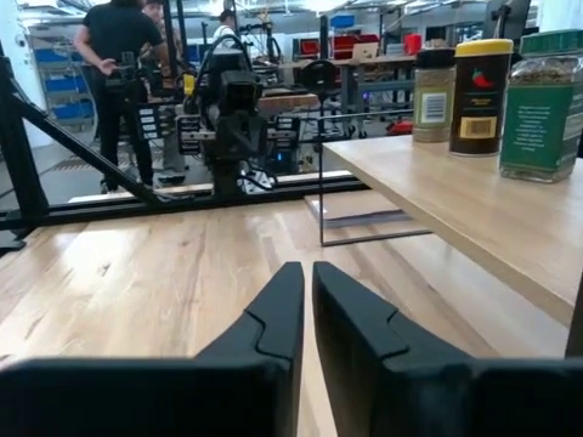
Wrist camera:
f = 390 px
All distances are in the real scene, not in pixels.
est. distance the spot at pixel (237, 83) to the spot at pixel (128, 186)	0.312 m
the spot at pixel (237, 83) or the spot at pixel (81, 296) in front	The spot at pixel (81, 296)
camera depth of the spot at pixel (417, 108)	0.492 m
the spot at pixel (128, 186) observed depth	0.720 m
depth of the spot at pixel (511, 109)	0.316 m
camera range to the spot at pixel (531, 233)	0.221 m
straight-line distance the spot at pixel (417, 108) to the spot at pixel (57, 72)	5.797 m
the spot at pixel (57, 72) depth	4.968 m
